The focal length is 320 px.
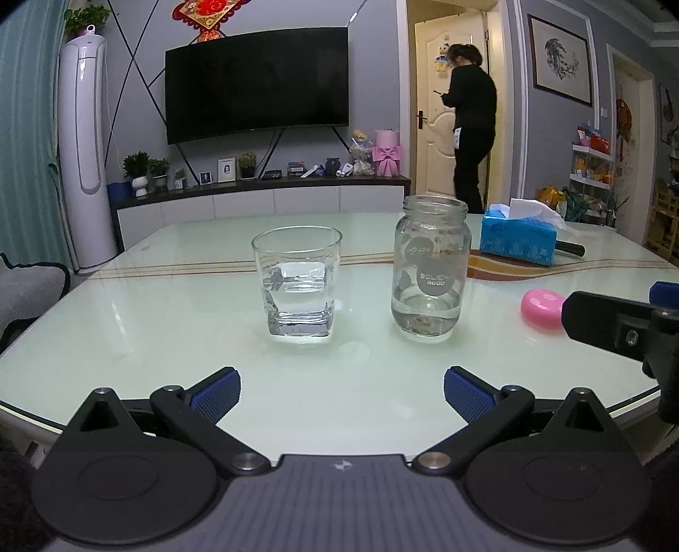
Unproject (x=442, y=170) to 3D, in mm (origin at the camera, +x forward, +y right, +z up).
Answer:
(2576, 897, 1134)

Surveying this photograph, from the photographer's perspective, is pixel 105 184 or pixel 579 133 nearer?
pixel 105 184

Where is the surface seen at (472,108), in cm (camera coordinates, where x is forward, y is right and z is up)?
(171.7, 87.4, 126.5)

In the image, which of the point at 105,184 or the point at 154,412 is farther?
the point at 105,184

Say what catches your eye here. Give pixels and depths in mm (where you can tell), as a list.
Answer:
- pink polka-dot cap [541, 308]: 283 mm
- pale green glass table [170, 331]
- tumbler [297, 283]: 254 mm
- clear glass jar [432, 272]

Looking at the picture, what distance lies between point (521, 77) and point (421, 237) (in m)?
3.109

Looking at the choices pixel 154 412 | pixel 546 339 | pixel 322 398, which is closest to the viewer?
pixel 154 412

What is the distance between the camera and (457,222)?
233mm

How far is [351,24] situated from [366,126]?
0.842 metres

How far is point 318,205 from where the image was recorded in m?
1.900

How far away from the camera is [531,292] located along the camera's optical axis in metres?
0.303

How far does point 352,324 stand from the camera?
0.297m

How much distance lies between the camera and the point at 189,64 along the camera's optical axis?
159.7 cm

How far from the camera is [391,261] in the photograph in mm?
445

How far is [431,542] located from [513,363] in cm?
23.4

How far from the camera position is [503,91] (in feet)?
7.017

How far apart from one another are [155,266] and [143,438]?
48.8cm

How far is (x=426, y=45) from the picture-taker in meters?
2.136
